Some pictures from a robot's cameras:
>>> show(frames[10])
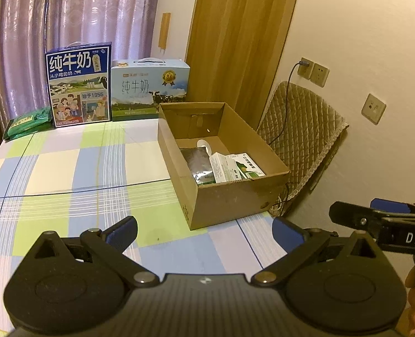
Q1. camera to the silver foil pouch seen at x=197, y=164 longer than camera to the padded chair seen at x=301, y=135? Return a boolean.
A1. false

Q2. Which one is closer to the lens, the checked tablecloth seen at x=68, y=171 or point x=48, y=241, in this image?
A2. point x=48, y=241

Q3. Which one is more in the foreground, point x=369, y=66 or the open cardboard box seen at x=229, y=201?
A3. open cardboard box seen at x=229, y=201

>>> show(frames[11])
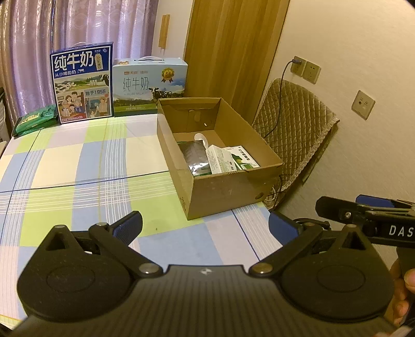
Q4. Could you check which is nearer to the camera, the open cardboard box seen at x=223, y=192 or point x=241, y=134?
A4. open cardboard box seen at x=223, y=192

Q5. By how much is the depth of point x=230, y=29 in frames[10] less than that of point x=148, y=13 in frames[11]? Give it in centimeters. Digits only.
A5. 34.3

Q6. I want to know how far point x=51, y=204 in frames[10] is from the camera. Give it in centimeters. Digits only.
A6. 37.9

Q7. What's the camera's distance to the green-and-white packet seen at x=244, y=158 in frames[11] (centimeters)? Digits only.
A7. 49.9

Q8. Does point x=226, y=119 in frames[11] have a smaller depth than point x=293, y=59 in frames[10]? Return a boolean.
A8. true

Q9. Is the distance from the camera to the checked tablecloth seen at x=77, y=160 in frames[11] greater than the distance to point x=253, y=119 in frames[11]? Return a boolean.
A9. false

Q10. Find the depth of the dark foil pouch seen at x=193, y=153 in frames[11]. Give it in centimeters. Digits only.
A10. 48.3

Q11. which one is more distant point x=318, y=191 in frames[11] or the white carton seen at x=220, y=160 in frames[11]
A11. point x=318, y=191 in frames[11]

